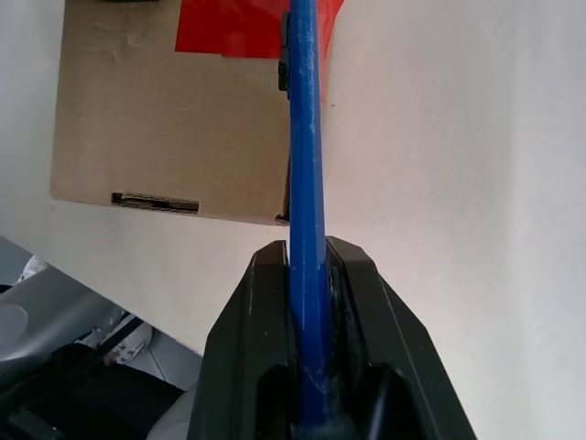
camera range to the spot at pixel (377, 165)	18.3cm.
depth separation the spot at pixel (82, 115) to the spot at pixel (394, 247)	4.9cm.
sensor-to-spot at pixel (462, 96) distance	17.3cm.
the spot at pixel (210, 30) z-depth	12.6cm.
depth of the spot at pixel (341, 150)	18.7cm.
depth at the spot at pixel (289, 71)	8.8cm.
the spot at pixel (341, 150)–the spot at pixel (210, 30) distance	8.8cm.
